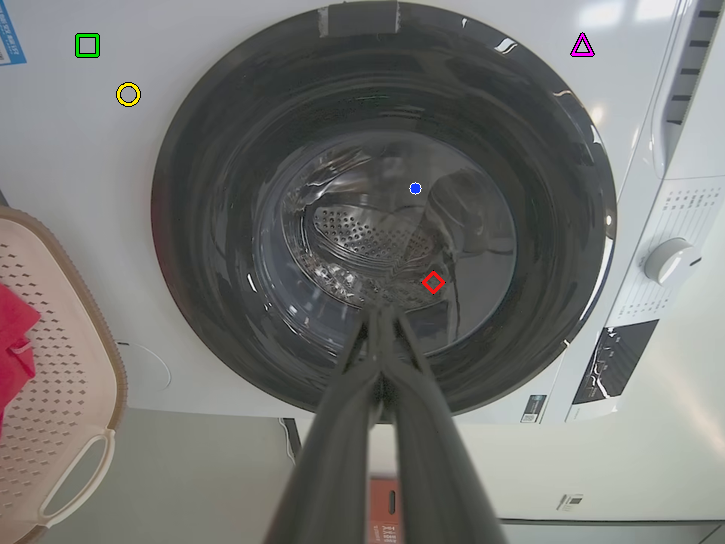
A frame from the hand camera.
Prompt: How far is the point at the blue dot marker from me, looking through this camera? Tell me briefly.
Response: 0.429 m or so.

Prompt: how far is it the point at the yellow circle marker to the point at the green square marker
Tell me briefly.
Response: About 0.060 m.

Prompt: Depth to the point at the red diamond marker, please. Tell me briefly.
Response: 0.517 m or so.

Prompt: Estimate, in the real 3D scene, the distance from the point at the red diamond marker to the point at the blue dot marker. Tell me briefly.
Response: Best guess: 0.147 m.

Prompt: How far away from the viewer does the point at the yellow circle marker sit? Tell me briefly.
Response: 0.422 m from the camera.

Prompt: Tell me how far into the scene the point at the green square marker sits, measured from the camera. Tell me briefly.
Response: Maybe 0.406 m.

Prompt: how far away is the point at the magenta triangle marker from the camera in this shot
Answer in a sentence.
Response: It's roughly 0.349 m from the lens.

